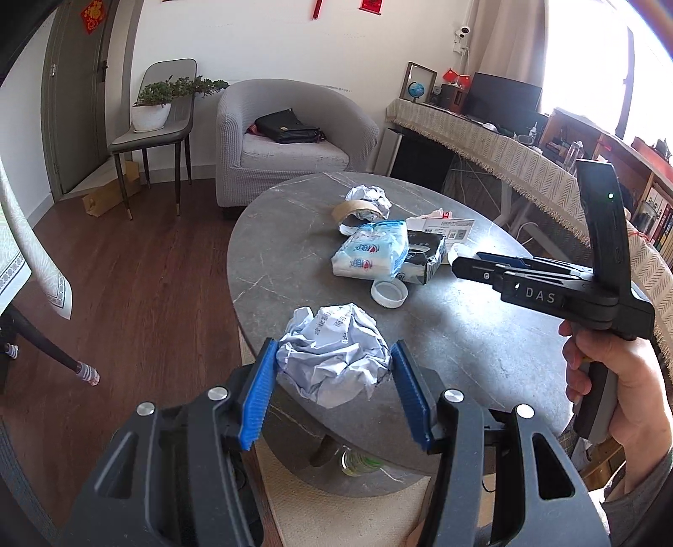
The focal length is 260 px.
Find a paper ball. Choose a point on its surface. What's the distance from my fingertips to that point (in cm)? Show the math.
Where the fingertips would meet: at (333, 346), depth ≈ 13.1 cm
Paper ball: at (332, 356), depth ≈ 10.3 cm
Forward = object depth - fingertip depth = 10.3 - 13.1 = -2.8 cm
Right of the fingertips ≈ 0.0 cm
Down from the fingertips ≈ -0.3 cm
Distance = sqrt(forward^2 + right^2 + down^2) = sqrt((-2.8)^2 + 0.0^2 + (-0.3)^2) = 2.8 cm
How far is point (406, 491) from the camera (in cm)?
41.3
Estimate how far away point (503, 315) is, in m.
0.23
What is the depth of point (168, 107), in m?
0.87
